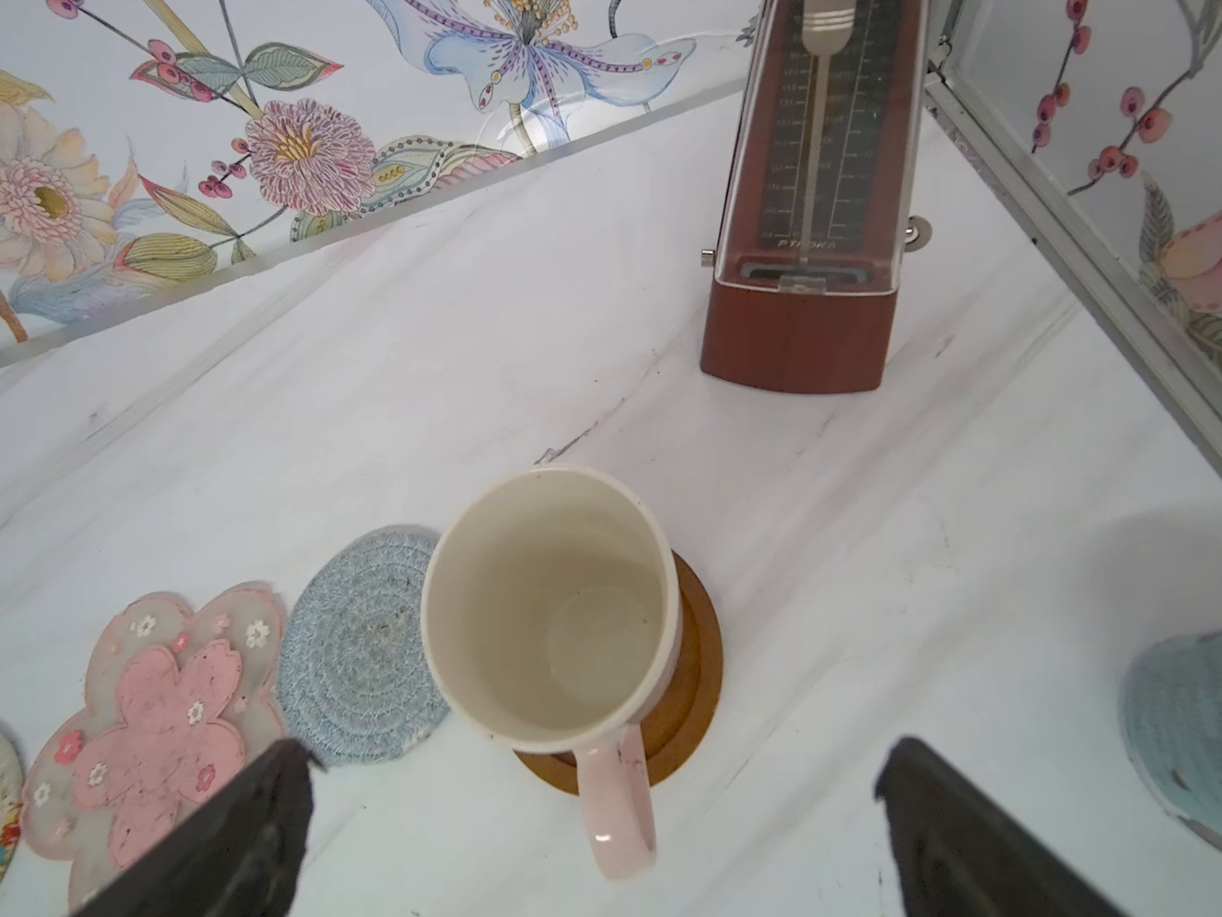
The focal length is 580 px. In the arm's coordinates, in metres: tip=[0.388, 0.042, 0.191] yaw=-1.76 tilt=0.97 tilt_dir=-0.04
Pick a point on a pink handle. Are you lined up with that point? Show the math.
Pink handle: at (618, 807)
Spot straight below the gripper: (651, 770)
Error right in the image ≈ -0.008 m
Error up in the image ≈ -0.009 m
Image right, in the arm's axes = (cos(yaw), sin(yaw)) = (cos(-1.76), sin(-1.76)) = (-0.188, -0.982)
Image up, in the arm's axes = (-sin(yaw), cos(yaw)) = (0.982, -0.188)
Move = error right × image right + error up × image up = -0.008 × (-0.188, -0.982) + (-0.009) × (0.982, -0.188) = (-0.007, 0.010) m
Goal = tip + move = (0.388, 0.042) + (-0.007, 0.010) = (0.381, 0.052) m
Length of the move = √((-0.007)² + 0.010²) = 0.012 m
Lined up (within 0.02 m)? 0.012 < 0.02, so yes
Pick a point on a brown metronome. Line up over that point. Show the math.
Brown metronome: at (816, 175)
Spot straight below the gripper: (651, 770)
Error right in the image ≈ 0.079 m
Error up in the image ≈ 0.190 m
Image right, in the arm's axes = (cos(yaw), sin(yaw)) = (cos(-1.76), sin(-1.76)) = (-0.188, -0.982)
Image up, in the arm's axes = (-sin(yaw), cos(yaw)) = (0.982, -0.188)
Move = error right × image right + error up × image up = 0.079 × (-0.188, -0.982) + 0.190 × (0.982, -0.188) = (0.172, -0.113) m
Goal = tip + move = (0.388, 0.042) + (0.172, -0.113) = (0.560, -0.071) m
Length of the move = √(0.172² + (-0.113)²) = 0.206 m
Lined up already (within 0.02 m)? 0.206 ≥ 0.02, so no
